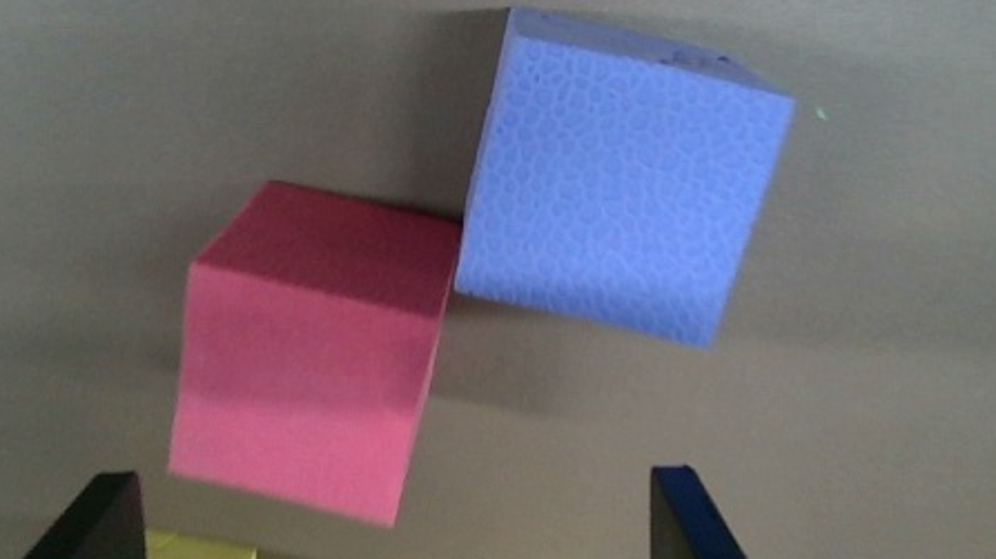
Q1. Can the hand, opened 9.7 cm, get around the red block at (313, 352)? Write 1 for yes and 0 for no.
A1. 1

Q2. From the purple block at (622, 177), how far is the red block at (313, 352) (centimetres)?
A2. approx. 8.2 cm

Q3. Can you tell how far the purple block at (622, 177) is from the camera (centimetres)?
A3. approx. 18.1 cm

